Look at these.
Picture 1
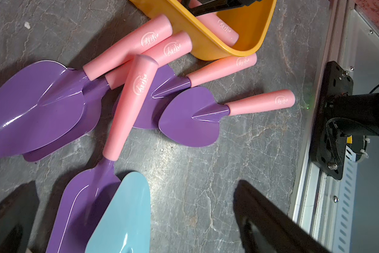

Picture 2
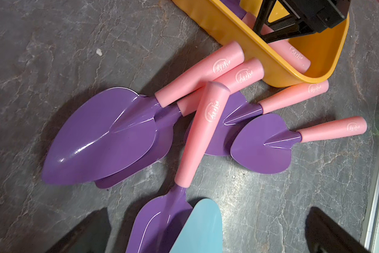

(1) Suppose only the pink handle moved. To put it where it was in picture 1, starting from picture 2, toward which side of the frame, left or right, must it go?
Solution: left
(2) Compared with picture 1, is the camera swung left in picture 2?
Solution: yes
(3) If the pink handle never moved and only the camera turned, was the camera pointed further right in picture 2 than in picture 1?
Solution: no
